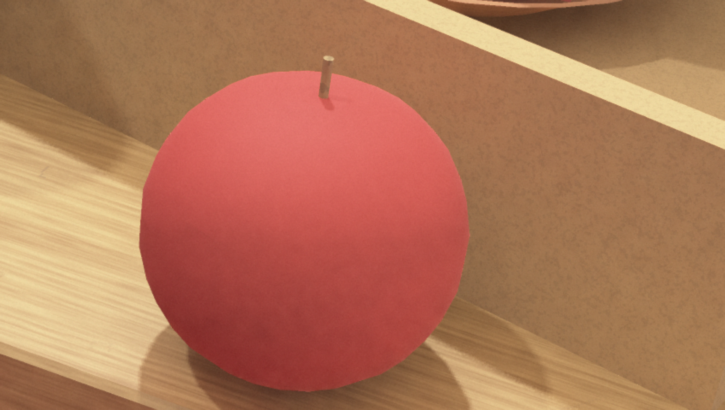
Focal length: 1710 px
<question>Report the depth value at pixel (722, 373). Give it in centimetres. Just the number.</question>
<answer>44.1</answer>
<question>what's the real distance pixel (558, 152) to pixel (300, 313)
Give it in centimetres. Just the number.</question>
<answer>9.1</answer>
<question>What's the distance between pixel (144, 228) and pixel (455, 73), in centimetres? Just the number.</question>
<answer>9.5</answer>
<question>In this picture, how far from the camera is pixel (558, 152), in centimetres? Just the number.</question>
<answer>44.3</answer>
<question>What's the range from the camera to pixel (144, 228), in centimetres? Just the number.</question>
<answer>41.4</answer>
